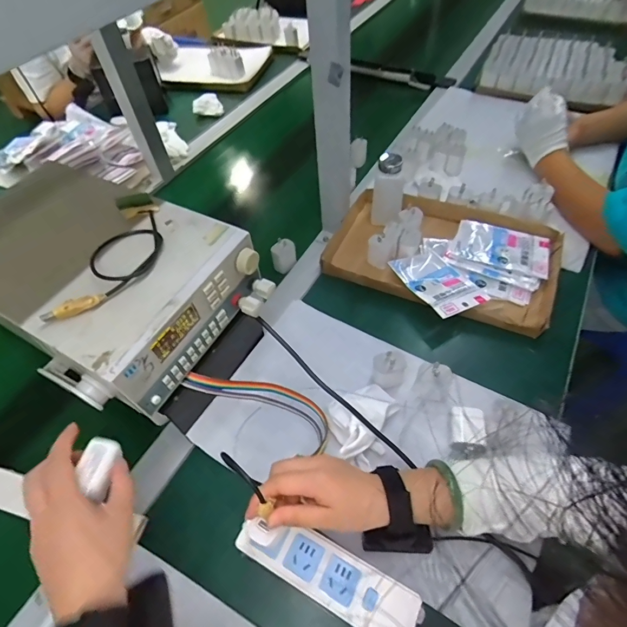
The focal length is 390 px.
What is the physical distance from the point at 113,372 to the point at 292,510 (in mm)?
207

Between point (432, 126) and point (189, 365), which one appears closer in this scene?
point (189, 365)

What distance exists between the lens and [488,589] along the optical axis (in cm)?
40.7

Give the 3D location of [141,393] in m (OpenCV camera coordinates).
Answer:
(-0.170, 0.080, 0.384)

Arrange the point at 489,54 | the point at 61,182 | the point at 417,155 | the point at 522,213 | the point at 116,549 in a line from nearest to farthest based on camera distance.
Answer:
1. the point at 116,549
2. the point at 61,182
3. the point at 522,213
4. the point at 417,155
5. the point at 489,54

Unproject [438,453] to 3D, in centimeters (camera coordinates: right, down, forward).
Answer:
(15.9, 17.7, 49.2)

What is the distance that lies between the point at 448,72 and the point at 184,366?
1168 mm

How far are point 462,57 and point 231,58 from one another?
649 mm

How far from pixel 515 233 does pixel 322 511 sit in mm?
553

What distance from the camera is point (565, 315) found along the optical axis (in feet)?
1.932

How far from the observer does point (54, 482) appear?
317mm

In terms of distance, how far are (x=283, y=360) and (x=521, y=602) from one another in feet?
1.256

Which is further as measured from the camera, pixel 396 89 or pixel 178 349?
pixel 396 89

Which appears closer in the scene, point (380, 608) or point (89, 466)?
point (89, 466)

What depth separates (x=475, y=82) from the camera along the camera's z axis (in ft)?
3.401

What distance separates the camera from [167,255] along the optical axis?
422 millimetres

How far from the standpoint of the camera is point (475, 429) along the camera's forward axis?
1.539ft

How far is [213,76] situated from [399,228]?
2.813 ft

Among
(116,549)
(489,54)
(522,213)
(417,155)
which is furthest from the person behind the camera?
(489,54)

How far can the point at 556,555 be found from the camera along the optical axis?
15.43 inches

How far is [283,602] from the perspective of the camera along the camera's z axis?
406 mm

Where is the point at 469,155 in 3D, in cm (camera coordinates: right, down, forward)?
(35.1, -35.7, 87.4)

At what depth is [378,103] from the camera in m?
1.215
